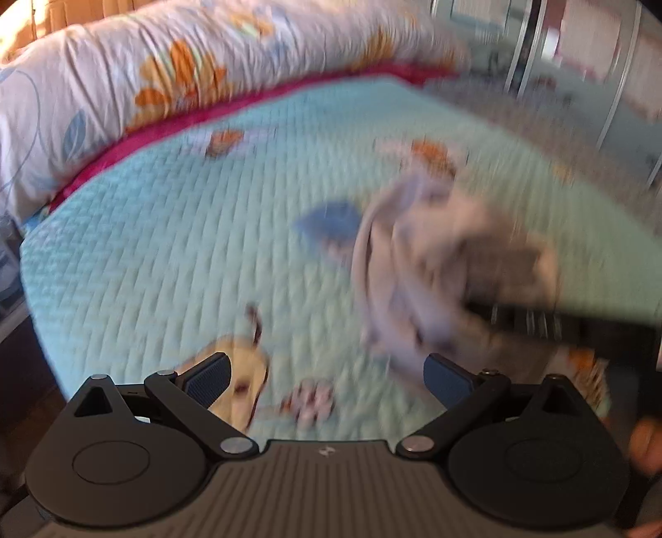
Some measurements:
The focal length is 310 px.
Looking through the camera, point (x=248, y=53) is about 0.402 m away.
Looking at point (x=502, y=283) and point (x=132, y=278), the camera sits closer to point (x=502, y=283).
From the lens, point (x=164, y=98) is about 0.349 m away.
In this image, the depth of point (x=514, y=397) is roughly 0.078 m.
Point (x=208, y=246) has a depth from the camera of 0.294 m.
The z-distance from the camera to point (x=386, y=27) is 0.588 m.
